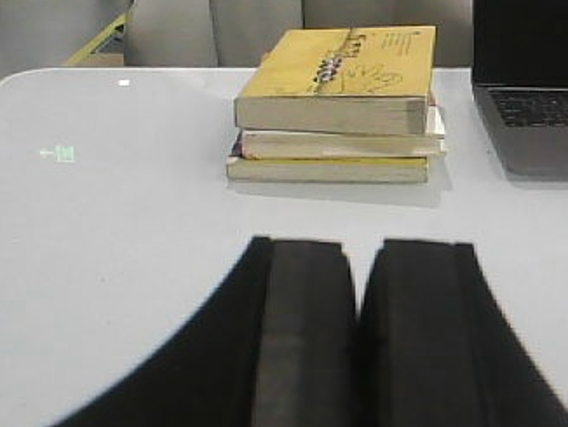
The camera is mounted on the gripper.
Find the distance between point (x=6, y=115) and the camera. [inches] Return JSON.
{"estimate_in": 31.3}
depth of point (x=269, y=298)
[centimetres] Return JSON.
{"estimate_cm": 10.3}
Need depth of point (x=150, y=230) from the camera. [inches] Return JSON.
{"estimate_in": 23.3}
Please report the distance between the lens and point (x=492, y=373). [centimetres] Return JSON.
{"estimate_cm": 8.8}
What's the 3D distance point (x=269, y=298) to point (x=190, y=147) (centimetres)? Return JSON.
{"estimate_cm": 62.7}
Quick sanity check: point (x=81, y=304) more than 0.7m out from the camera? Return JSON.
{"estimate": false}
